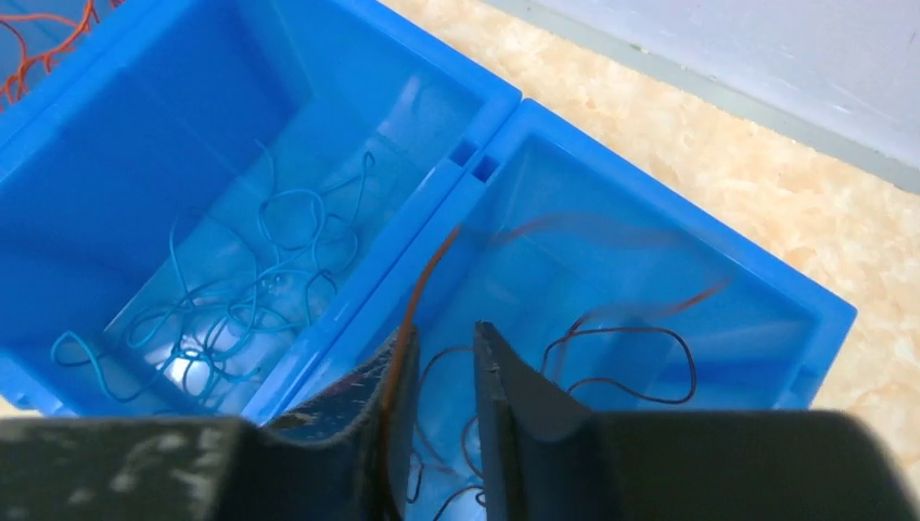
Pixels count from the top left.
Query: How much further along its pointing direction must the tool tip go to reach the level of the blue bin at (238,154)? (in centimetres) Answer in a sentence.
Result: Along the tool axis, the blue bin at (238,154) sits beyond the tool tip by 15.2 centimeters.
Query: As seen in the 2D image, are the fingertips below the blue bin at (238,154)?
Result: Yes.
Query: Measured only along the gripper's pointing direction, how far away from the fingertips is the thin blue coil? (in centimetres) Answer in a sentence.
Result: Only counting the approach direction, the thin blue coil is forward of the fingertip plane by 8.3 centimeters.
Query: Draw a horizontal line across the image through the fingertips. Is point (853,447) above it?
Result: No.
